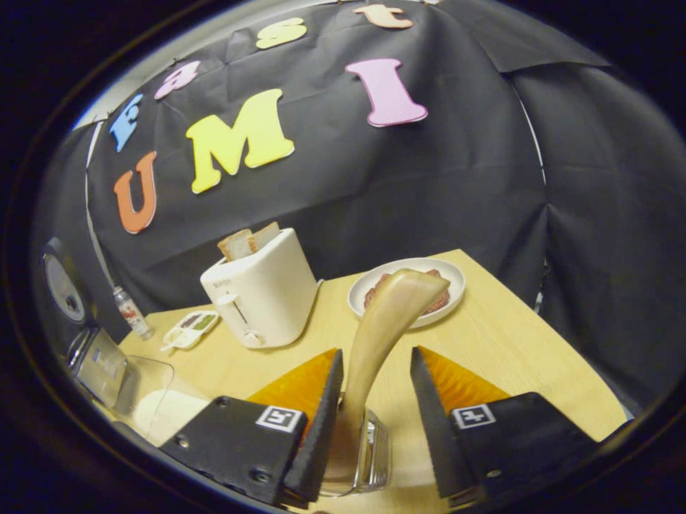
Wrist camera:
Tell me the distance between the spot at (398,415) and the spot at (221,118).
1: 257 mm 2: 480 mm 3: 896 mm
3
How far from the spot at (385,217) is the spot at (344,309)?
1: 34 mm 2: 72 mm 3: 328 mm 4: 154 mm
3
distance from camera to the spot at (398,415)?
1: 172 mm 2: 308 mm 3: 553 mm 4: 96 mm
1
